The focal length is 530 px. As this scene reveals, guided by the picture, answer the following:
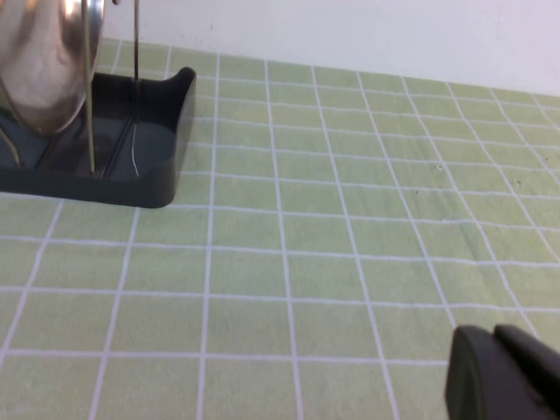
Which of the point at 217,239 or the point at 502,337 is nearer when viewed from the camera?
the point at 502,337

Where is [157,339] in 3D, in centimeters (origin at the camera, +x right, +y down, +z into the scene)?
(-6.6, 6.5, 29.2)

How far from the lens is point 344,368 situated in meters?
0.300

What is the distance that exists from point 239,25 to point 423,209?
281 mm

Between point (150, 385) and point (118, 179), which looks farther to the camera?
point (118, 179)

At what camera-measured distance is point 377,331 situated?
0.324 m

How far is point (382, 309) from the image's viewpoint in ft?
1.108

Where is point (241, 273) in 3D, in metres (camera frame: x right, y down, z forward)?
(-0.023, 0.033, 0.340)

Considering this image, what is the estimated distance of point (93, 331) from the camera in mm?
289

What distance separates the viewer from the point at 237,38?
563 millimetres

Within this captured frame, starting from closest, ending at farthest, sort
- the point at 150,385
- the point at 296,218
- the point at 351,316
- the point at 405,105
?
the point at 150,385 < the point at 351,316 < the point at 296,218 < the point at 405,105

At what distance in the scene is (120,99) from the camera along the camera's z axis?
470 millimetres

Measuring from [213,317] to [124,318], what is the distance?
4.9cm

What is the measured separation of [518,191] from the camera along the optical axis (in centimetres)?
47.1

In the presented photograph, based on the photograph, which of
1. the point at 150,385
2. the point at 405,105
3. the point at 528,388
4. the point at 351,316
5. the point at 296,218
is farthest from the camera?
the point at 405,105

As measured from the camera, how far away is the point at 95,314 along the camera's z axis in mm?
298

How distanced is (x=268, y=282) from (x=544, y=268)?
0.212 meters

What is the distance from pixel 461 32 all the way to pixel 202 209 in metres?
0.365

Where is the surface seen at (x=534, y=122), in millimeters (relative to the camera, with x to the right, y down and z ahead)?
(276, -108, 579)

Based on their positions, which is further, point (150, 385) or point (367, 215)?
point (367, 215)

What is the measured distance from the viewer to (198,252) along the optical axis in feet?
1.139

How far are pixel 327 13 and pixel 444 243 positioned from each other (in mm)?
285

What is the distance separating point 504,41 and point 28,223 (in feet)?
1.654
